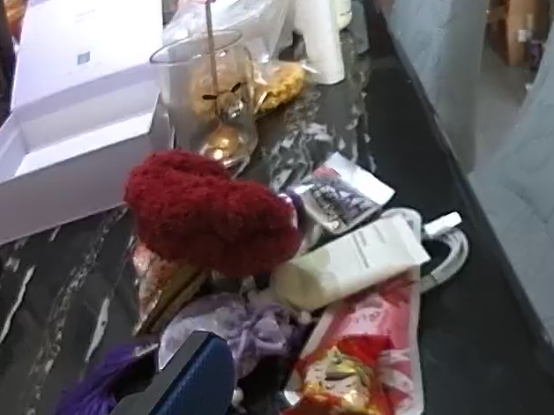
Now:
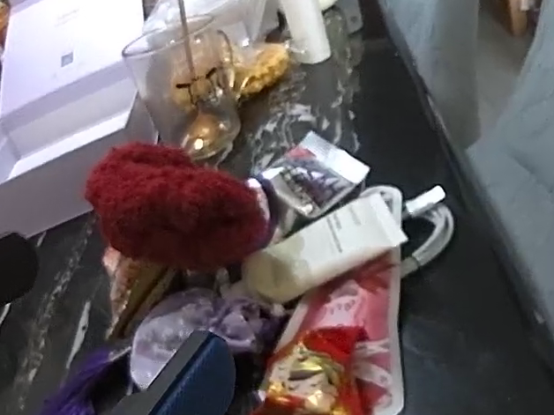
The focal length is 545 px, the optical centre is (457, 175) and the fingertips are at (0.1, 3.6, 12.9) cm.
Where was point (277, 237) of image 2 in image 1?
[303, 250]
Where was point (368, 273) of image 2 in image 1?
[391, 288]
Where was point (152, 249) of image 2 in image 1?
[194, 253]
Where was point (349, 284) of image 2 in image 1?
[373, 297]
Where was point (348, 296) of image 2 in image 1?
[372, 308]
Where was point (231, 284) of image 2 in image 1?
[259, 290]
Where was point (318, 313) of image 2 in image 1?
[344, 322]
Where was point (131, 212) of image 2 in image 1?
[177, 217]
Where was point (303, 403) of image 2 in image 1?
[339, 401]
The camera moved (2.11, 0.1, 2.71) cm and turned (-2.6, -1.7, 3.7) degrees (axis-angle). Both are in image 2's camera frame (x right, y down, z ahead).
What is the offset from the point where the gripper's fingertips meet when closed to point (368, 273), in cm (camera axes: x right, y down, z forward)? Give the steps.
Same point in image 1: (391, 288)
Lens distortion: small
Corrected for the turn = (391, 288) rotated by (2.6, 1.7, -3.7) degrees = (414, 266)
Parallax in x = 414 - 368 = 46 px
Pixels from centre = 414 - 457 = -43 px
Depth = (focal length · move right - pixels from centre · move ahead) / parallax = (545 · 2.11 - (-43) · 2.71) / 46 = (1149.95 - (-116.53)) / 46 = 1266.48 / 46 = 27.5 cm
Right of the camera ≈ -4.6 cm
Down from the camera ≈ 5.1 cm
Offset = (right, down, depth) - fingertips = (-4.6, 5.1, 27.5) - (0.1, 3.6, 12.9) = (-4.7, 1.5, 14.6) cm
If I closed now, would that point be between the fingertips? no
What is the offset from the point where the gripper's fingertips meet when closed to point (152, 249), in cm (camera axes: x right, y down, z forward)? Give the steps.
Same point in image 1: (194, 253)
Lens distortion: too large to triangulate
Depth by eye ≈ 22.8 cm
Right of the camera ≈ -14.5 cm
Down from the camera ≈ 3.5 cm
Offset = (right, down, depth) - fingertips = (-14.5, 3.5, 22.8) - (0.1, 3.6, 12.9) = (-14.6, -0.1, 9.9) cm
If I closed now, would that point be between the fingertips? no
